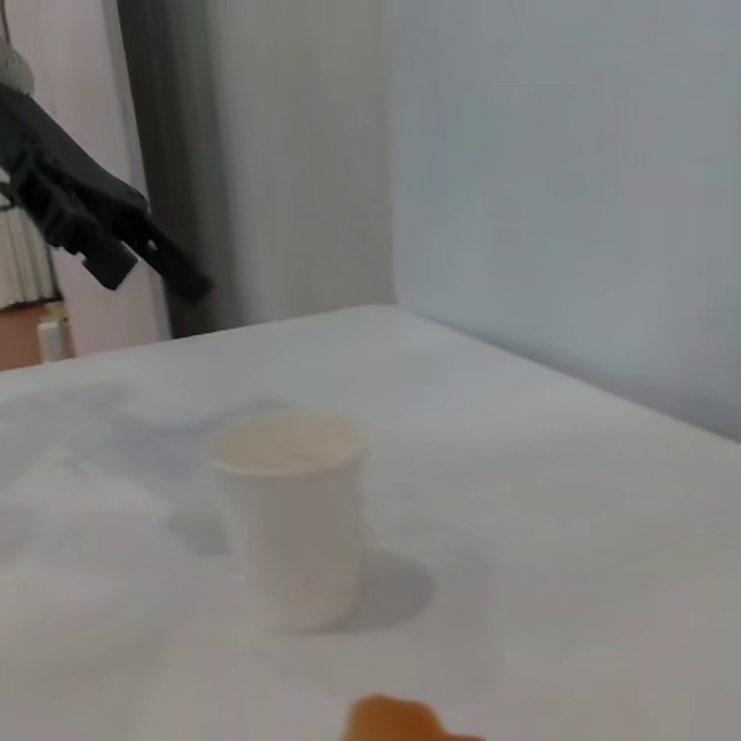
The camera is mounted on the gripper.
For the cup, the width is 61 mm.
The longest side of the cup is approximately 103 mm.
